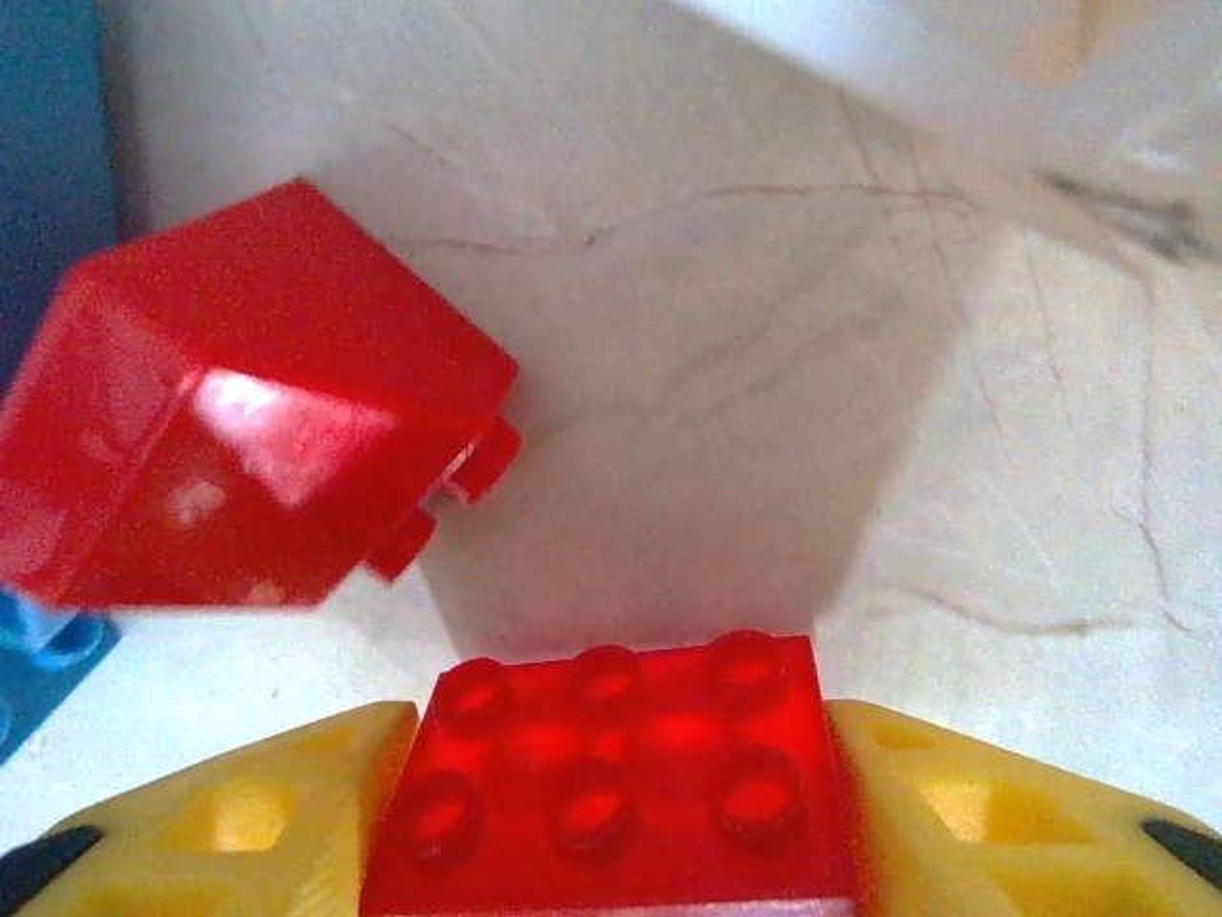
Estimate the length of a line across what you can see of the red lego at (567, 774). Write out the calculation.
Real size ≈ 4.4 cm
Edges: (401, 775), (838, 773)
Size in the image = √((838 − 401)² + (775 − 773)²) = 437 px
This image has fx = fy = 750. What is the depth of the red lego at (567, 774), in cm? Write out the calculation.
Depth = focal length × real size ÷ size in the image = 750 × 4.4 ÷ 437 = 7.6 cm
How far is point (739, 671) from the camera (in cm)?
8.0
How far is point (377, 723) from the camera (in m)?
0.084
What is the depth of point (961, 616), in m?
0.091
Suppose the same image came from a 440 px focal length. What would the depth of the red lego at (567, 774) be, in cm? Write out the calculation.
Depth = focal length × real size ÷ size in the image = 440 × 4.4 ÷ 437 = 4.4 cm
